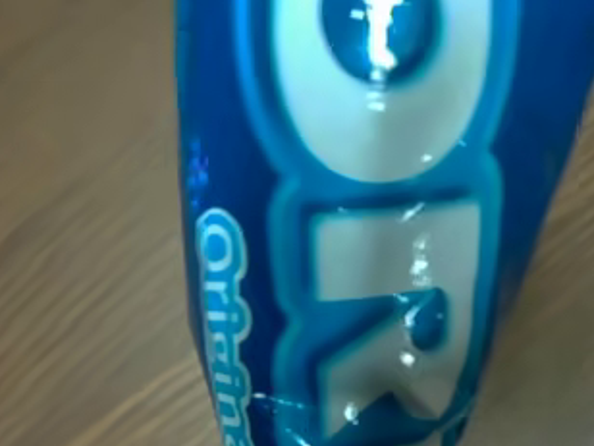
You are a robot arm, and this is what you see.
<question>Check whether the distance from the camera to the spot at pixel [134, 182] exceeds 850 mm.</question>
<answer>No</answer>
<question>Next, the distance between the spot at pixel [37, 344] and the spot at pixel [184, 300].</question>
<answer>Roughly 91 mm</answer>
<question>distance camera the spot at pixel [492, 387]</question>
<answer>Roughly 319 mm</answer>
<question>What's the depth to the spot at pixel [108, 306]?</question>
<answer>Roughly 358 mm</answer>
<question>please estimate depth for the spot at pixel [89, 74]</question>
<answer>Roughly 373 mm</answer>
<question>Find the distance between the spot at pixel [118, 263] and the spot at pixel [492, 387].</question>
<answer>Roughly 216 mm</answer>
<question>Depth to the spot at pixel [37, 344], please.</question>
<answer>Roughly 364 mm</answer>
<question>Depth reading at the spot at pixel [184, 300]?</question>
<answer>Roughly 351 mm</answer>
